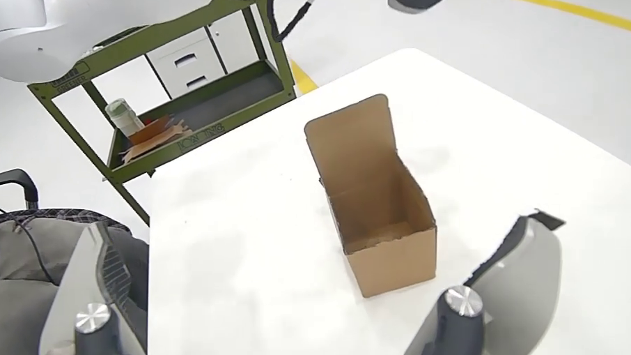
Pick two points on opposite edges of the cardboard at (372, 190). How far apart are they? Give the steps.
Physical size ≈ 19.1 cm
Edges: (343, 108), (407, 285)
Apparent size = √((407 − 343)² + (285 − 108)²) = 188 px
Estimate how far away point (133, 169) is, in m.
1.00
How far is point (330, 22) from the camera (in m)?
2.25
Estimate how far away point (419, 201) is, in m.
0.32
